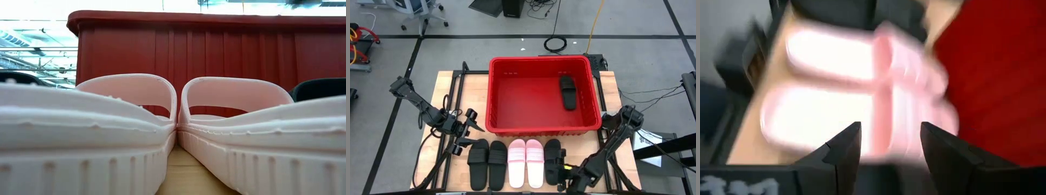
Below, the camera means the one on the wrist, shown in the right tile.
Is the pink slides @ 861,92 left or right of the gripper, and by how much, in m? A rough figure will do.

Something like 0.03 metres to the left.

find the forward offset of the pink slides @ 861,92 from the fingertips along the gripper's axis
In m, please. A rough figure will do.

0.15 metres along the approach axis.

